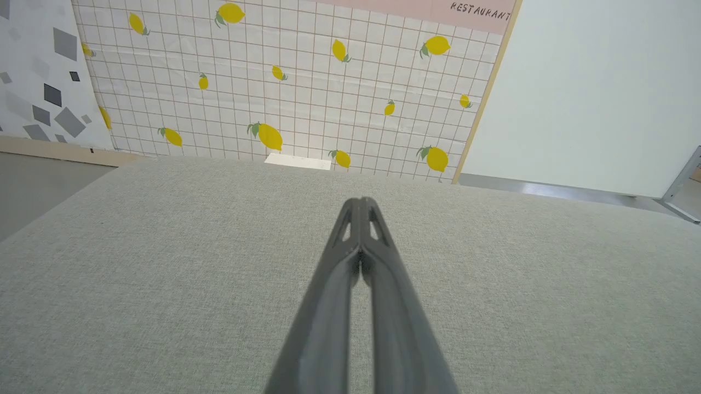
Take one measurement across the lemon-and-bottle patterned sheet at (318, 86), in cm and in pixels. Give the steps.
Actual size ≈ 124.6 cm
Opposite edges: (89, 65), (480, 101)
Size in the image = √((480 - 89)² + (101 - 65)²) = 393 px
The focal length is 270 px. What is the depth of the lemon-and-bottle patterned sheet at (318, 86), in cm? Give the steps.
Distance = focal length × actual size / size in the image = 270 × 124.6 / 393 = 85.6 cm
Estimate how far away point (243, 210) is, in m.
0.321
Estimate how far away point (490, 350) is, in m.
0.204
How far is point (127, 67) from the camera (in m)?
0.818
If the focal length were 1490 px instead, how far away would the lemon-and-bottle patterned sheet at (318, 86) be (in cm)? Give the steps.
Distance = focal length × actual size / size in the image = 1490 × 124.6 / 393 = 472.4 cm
